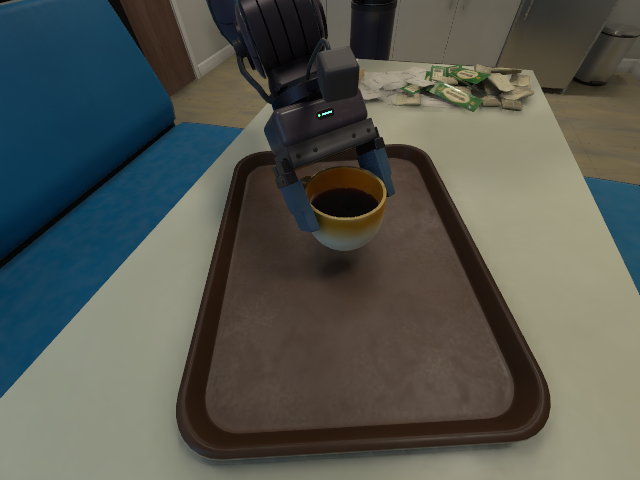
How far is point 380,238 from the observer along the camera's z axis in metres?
0.369

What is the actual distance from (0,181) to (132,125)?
18.48 inches

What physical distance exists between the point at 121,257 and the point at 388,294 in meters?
0.824

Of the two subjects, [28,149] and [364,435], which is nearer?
[364,435]

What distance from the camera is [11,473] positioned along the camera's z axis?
0.744ft

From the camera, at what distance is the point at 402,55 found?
2400 mm

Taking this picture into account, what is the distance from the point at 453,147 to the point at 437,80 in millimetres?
240

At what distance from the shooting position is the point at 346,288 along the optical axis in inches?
12.71

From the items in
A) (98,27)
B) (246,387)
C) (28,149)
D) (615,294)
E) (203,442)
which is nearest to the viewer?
(203,442)

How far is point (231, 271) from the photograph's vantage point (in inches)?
13.51

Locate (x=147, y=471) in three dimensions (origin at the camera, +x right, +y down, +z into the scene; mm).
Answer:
(-138, 186, 225)

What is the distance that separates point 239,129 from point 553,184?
1.185m

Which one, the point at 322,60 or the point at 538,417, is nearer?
the point at 322,60

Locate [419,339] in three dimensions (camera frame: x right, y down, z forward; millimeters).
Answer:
(100, 100, 283)

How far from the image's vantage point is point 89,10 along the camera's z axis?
98.2 centimetres

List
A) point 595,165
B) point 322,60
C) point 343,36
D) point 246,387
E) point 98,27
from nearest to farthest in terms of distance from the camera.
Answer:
point 322,60 → point 246,387 → point 98,27 → point 595,165 → point 343,36

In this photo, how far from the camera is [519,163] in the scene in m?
0.468

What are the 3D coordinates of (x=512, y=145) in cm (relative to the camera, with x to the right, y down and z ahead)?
(34.5, -17.0, 50.3)

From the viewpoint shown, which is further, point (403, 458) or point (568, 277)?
point (568, 277)

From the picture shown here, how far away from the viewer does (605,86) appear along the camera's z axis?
232.5cm

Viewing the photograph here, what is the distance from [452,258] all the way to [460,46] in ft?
8.675

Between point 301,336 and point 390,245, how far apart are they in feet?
0.528

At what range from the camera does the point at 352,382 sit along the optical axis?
0.259 m
